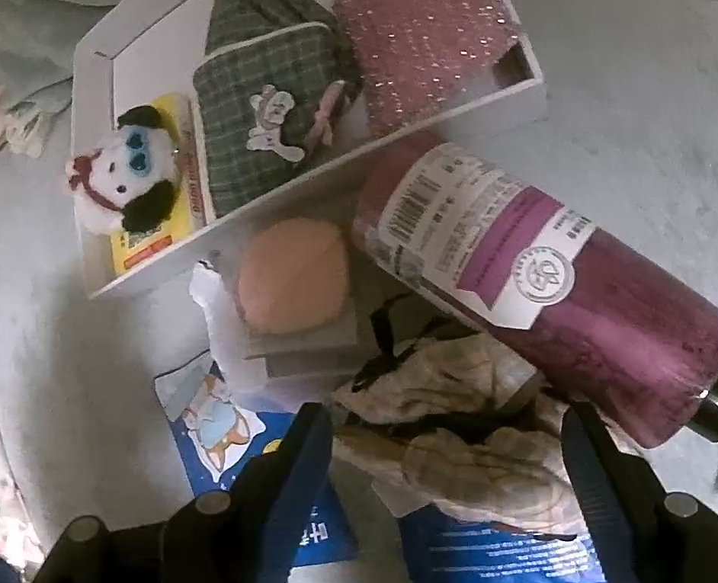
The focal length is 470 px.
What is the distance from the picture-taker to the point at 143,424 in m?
0.27

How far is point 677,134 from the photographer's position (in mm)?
148

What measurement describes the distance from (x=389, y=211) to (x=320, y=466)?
83 millimetres

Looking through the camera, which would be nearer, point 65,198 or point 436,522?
point 436,522

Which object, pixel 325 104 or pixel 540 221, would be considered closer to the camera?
pixel 540 221

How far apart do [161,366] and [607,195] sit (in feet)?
0.82

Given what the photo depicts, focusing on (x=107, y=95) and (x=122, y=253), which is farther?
(x=107, y=95)

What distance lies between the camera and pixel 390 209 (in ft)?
0.49

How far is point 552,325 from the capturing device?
0.13 m

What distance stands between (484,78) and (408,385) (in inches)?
4.62

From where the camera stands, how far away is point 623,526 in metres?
0.06

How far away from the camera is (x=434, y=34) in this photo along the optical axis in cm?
16.3

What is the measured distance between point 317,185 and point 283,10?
0.09 meters

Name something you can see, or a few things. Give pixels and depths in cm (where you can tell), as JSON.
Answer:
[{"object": "plaid pouch", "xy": [267, 96], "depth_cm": 18.5}, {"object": "orange puff", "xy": [293, 273], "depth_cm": 19.6}, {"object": "crumpled beige cloth", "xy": [471, 432]}, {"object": "white box", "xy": [97, 67], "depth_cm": 27.9}, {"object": "plush dog", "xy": [124, 177], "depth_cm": 21.6}, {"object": "pink glitter pouch", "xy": [421, 17], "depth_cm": 16.8}]

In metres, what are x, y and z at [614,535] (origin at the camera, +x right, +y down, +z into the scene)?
(0.044, 0.044, 0.066)

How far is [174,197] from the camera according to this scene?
0.23 metres

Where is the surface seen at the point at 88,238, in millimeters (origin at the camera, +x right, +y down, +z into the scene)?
(-168, -32, 253)

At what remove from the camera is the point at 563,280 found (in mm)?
125
